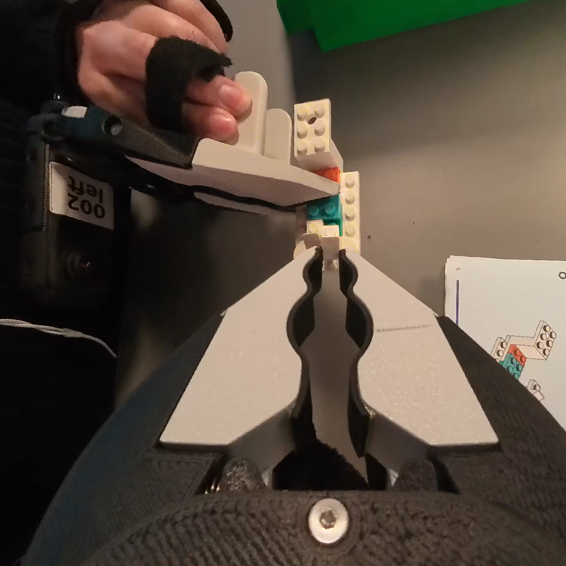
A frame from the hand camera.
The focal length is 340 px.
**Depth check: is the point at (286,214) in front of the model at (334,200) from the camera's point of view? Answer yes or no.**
No.

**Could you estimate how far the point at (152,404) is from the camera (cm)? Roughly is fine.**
8 centimetres.

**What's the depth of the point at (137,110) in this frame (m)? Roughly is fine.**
0.18 metres.

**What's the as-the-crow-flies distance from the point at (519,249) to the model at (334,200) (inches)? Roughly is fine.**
5 inches.

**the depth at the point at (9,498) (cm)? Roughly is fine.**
22 centimetres.

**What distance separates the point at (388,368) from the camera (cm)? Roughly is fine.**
8 centimetres.

